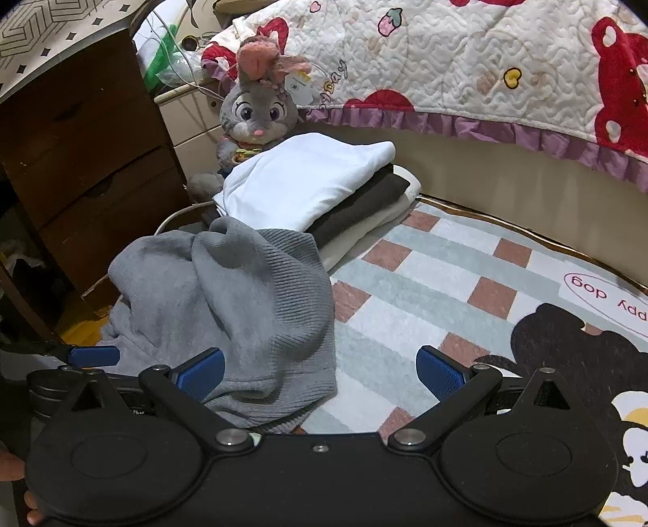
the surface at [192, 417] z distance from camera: 2.4 inches
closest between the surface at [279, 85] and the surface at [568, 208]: the surface at [568, 208]
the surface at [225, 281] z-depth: 15.3 inches
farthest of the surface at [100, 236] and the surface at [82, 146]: the surface at [100, 236]
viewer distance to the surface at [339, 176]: 19.2 inches
